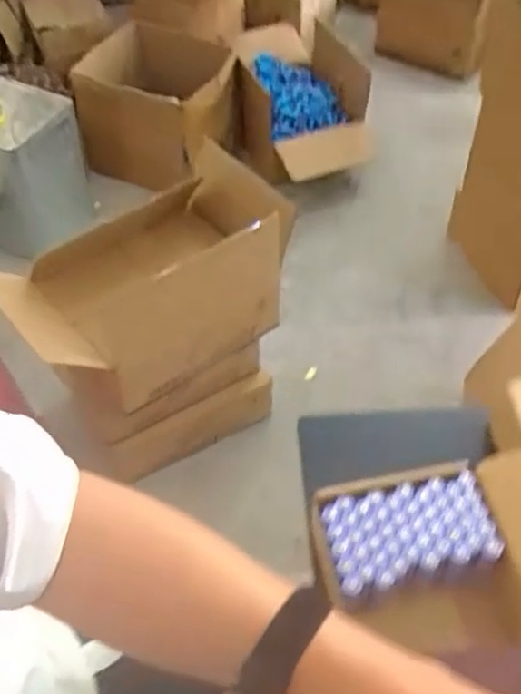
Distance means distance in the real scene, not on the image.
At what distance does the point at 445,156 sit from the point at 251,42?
662 mm

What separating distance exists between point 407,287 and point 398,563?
119.4 cm

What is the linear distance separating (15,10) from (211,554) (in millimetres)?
1925

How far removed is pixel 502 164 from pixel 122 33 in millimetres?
984

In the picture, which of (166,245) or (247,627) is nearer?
(247,627)

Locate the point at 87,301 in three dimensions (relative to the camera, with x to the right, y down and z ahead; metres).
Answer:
(-0.281, -0.072, 1.183)

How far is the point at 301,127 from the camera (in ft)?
6.347

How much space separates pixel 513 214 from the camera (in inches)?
65.14

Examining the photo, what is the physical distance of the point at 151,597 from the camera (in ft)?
1.229

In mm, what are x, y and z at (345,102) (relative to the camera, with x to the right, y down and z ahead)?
(232, -662, 2007)

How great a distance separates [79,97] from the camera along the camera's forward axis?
5.863ft

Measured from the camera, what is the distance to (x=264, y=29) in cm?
204.9

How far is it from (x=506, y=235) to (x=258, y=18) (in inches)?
37.75

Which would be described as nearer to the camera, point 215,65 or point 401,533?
point 401,533

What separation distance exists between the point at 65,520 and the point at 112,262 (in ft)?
2.941

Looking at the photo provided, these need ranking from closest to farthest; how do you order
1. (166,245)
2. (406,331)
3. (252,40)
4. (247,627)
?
(247,627)
(166,245)
(406,331)
(252,40)

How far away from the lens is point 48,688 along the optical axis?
528mm

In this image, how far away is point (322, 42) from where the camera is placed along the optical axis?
1.967 metres

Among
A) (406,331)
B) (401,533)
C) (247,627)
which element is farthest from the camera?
(406,331)

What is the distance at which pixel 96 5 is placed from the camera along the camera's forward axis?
6.414 ft

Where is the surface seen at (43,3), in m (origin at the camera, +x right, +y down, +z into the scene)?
(-0.557, -0.878, 1.924)

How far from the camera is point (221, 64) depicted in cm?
183.9

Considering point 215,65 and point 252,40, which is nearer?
point 215,65
